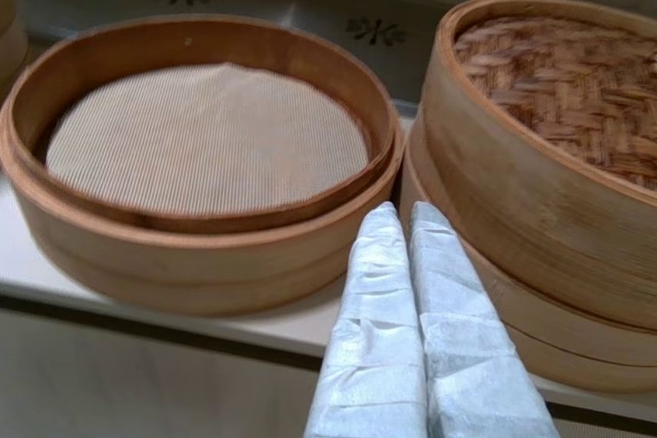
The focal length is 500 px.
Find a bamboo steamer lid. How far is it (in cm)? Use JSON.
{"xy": [196, 261], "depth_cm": 27.0}
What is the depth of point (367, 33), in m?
0.618
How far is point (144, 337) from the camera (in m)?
0.333
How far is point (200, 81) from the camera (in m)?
0.429
